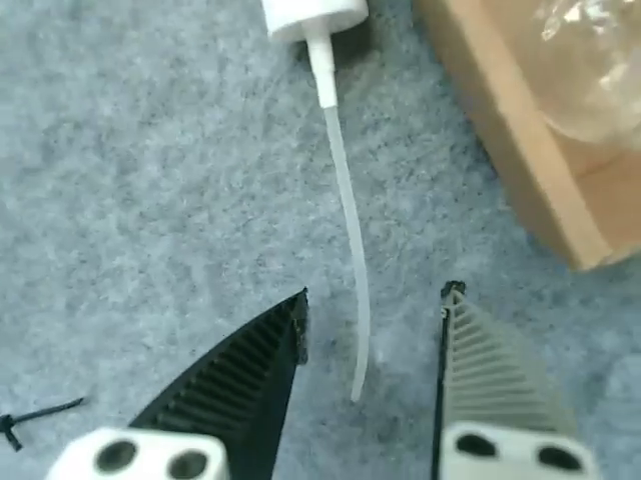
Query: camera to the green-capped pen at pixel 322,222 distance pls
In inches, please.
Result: green-capped pen not found
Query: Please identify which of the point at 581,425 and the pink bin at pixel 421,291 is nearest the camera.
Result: no pink bin visible
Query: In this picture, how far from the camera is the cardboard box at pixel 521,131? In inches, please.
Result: about 3.0 in
